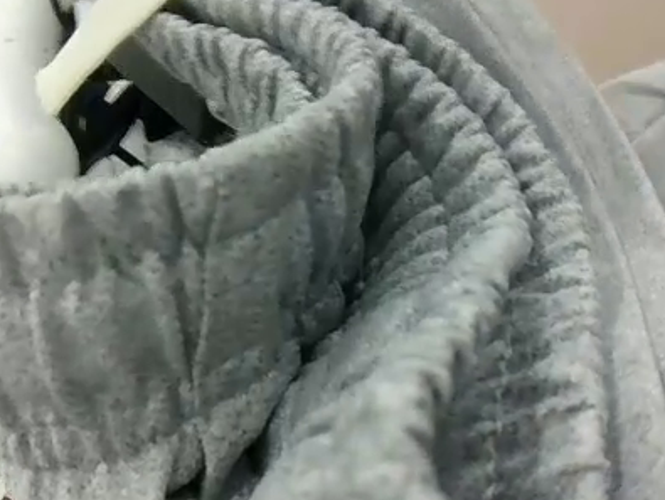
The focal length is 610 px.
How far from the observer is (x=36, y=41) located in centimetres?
59.9

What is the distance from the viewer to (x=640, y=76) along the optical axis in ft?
1.118

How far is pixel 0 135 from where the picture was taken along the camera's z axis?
0.537 metres

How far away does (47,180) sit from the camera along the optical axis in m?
0.564

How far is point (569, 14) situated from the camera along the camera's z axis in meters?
0.426

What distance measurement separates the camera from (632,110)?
13.03 inches

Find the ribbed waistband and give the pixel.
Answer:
(303,258)

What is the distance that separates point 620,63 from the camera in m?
0.360
